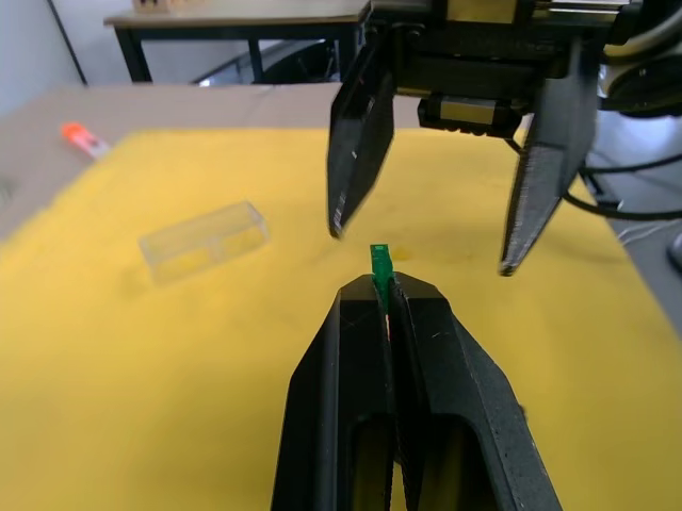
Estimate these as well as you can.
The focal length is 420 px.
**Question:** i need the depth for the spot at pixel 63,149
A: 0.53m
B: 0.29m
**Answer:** A

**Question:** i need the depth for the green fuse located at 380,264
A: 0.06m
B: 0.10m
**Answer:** B

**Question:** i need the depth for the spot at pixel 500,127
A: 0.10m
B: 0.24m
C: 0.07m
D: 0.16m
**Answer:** D

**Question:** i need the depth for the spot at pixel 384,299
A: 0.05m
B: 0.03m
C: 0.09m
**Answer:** C

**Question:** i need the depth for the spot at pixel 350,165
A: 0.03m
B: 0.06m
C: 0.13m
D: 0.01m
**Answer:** C

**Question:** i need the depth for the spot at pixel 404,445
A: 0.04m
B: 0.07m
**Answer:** B

